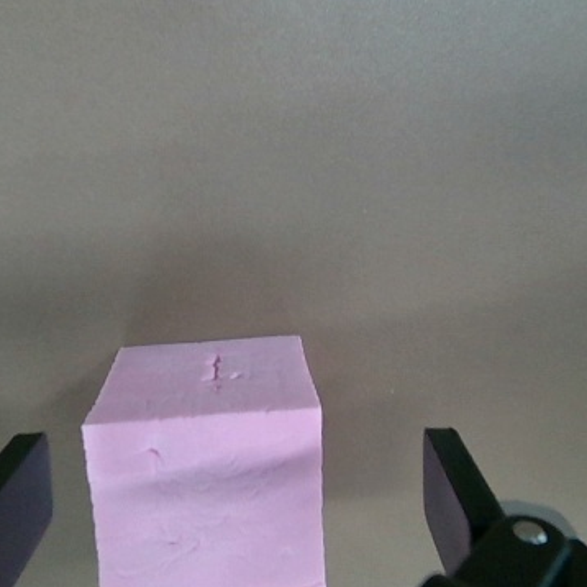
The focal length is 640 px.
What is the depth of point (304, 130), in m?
0.215
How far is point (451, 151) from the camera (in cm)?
21.9
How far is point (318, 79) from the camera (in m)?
0.213
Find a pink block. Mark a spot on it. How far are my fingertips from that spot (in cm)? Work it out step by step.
Where the fingertips would meet: at (237, 441), depth ≈ 16.4 cm
Pink block: at (200, 430), depth ≈ 16.8 cm
Forward = object depth - fingertip depth = 16.8 - 16.4 = 0.4 cm
Right of the fingertips ≈ -1.0 cm
Down from the fingertips ≈ -0.2 cm
Total distance = √(forward² + right² + down²) = √(0.4² + (-1.0)² + (-0.2)²) = 1.1 cm
